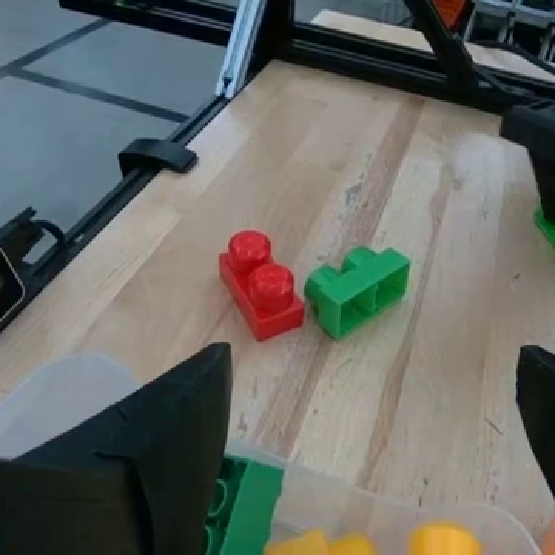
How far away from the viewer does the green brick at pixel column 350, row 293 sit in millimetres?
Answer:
293
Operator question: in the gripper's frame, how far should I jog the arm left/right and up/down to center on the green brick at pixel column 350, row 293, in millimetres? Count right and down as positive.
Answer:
(1, 55)
